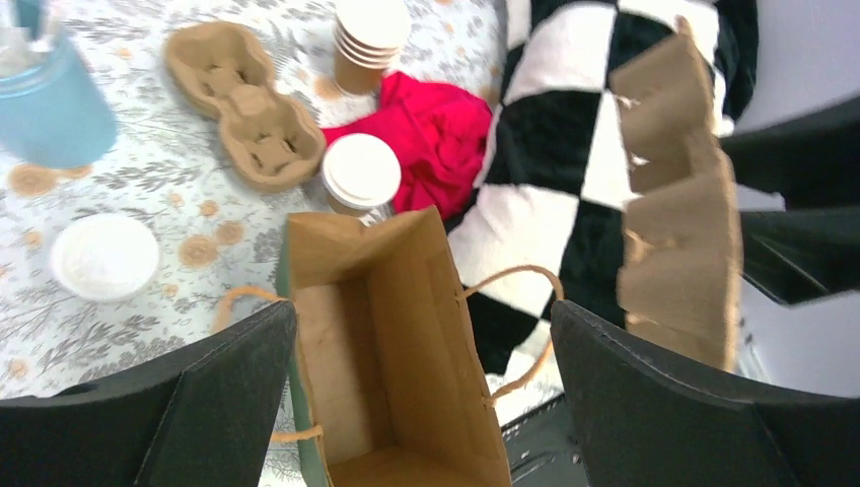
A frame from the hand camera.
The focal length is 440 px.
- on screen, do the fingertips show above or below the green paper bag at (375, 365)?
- above
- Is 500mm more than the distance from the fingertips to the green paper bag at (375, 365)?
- yep
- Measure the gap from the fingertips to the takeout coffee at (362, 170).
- about 375mm
